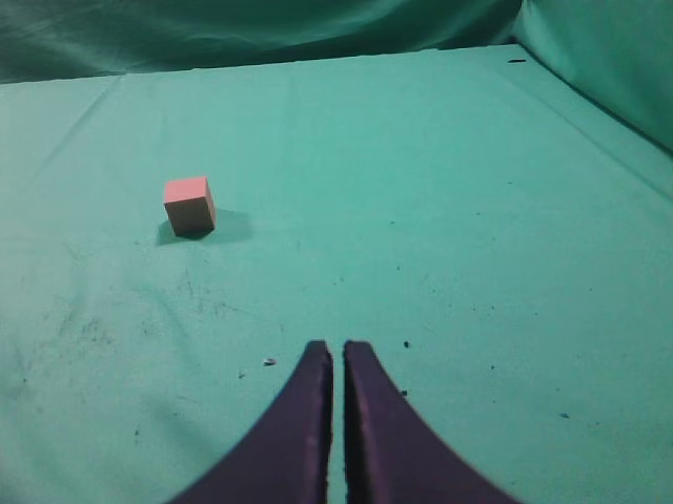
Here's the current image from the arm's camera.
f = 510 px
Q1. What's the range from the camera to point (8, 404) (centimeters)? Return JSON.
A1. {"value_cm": 28.2}

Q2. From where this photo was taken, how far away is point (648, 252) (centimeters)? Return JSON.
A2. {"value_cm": 33.9}

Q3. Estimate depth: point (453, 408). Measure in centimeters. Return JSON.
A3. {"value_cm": 26.0}

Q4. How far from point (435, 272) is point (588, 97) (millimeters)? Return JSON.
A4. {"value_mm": 316}

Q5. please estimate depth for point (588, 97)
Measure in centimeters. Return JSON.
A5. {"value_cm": 53.0}

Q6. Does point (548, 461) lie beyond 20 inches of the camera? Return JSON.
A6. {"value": false}

